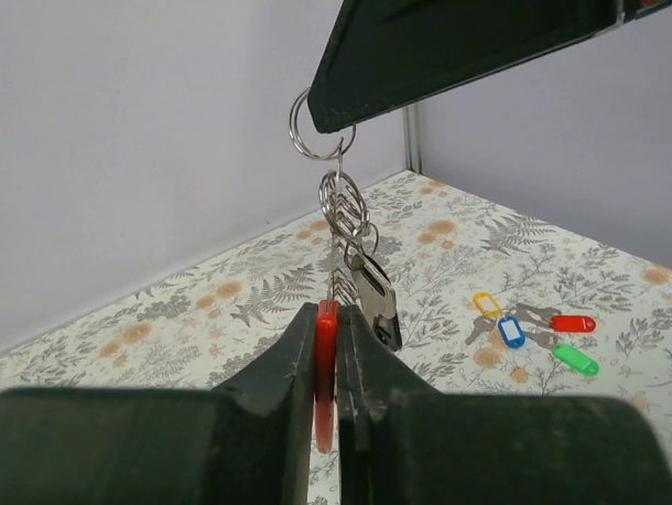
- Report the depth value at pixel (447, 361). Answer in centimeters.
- Estimated at 48.9 centimeters.
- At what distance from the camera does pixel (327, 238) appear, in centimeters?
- 75.8 centimeters from the camera.
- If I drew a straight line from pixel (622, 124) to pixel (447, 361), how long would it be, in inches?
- Around 16.1 inches, point to point.
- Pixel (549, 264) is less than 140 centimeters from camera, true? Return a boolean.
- true
